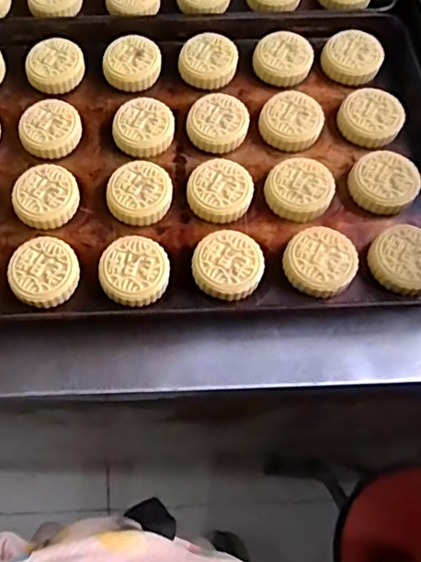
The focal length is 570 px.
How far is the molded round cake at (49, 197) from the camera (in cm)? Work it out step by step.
Endpoints: (10, 197), (80, 197)
Actual span ≈ 7.6 cm
Span in the image = 80 - 10 = 70 px
Distance from the camera = focal length · actual span / span in the image = 570 · 7.6 / 70 = 61.9 cm
